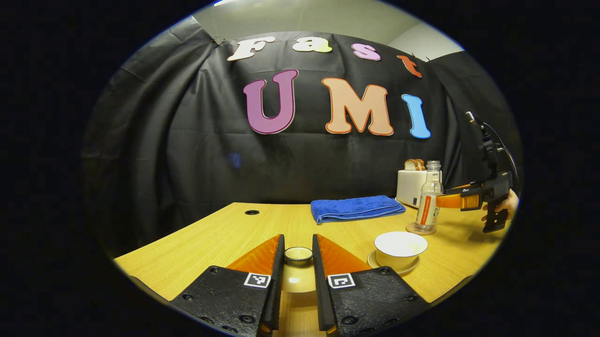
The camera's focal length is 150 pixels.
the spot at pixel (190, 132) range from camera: 51.1 cm.
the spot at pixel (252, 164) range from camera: 62.7 cm.
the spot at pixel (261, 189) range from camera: 63.7 cm.
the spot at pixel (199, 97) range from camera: 51.3 cm.
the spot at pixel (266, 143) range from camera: 61.9 cm.
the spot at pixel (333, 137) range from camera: 59.5 cm.
